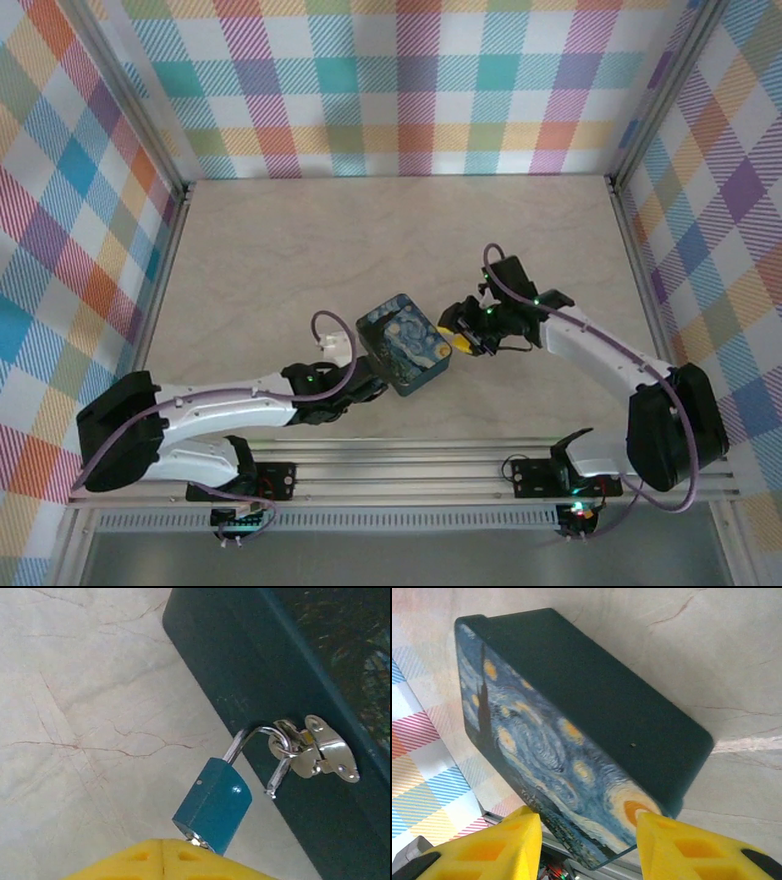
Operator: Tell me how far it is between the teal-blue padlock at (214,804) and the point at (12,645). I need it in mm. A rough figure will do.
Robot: ~112 millimeters.
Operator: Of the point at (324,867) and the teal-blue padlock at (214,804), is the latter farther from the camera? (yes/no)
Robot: No.
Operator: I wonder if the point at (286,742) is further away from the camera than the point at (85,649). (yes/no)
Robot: No.
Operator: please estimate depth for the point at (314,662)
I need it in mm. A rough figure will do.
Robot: ~89 millimeters.
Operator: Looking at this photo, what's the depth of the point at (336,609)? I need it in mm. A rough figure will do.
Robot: ~93 millimeters.
